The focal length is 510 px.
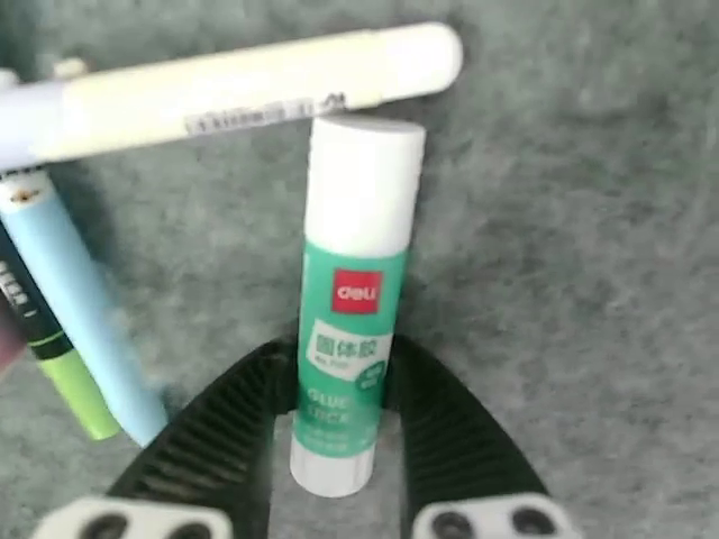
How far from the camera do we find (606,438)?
0.127 meters

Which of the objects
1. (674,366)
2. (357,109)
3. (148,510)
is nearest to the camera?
(148,510)

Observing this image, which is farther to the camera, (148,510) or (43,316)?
(43,316)

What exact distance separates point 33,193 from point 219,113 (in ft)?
0.139

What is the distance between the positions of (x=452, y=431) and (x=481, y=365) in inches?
1.13

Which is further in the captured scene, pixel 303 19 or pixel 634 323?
pixel 634 323

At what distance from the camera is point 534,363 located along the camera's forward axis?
0.118m

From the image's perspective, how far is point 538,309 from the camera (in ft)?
0.367

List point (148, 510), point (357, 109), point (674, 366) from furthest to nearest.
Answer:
point (674, 366), point (357, 109), point (148, 510)

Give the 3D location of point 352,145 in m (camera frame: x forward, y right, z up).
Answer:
(0.083, -0.003, 0.020)

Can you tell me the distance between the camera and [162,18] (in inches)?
3.55

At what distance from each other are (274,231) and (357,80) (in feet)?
0.121

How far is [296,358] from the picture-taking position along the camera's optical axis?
11.1 centimetres

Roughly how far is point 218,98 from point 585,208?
72 millimetres

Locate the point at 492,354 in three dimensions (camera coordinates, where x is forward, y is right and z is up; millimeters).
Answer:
(117, 28, -20)

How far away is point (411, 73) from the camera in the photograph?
0.282ft

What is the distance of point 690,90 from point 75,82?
0.345ft

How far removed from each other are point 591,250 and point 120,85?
0.304 feet

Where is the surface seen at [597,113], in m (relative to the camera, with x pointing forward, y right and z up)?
(0.094, 0.042, 0.029)

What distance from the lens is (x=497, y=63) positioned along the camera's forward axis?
9.1cm

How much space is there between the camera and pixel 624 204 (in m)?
0.101

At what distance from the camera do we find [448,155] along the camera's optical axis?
9.8cm

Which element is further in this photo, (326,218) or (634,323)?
(634,323)
